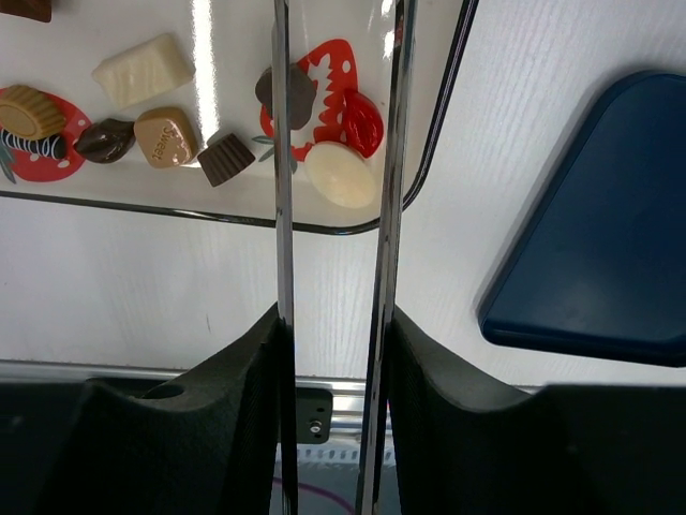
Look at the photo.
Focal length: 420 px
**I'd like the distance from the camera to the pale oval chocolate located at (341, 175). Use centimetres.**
20.5 cm

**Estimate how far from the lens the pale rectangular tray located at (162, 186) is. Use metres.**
0.222 m

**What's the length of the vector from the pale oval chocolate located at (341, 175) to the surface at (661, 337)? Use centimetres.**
28.1 cm

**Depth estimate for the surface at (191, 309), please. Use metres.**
0.287 m

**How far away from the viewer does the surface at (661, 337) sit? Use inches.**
12.3 in

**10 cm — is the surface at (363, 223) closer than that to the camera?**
no

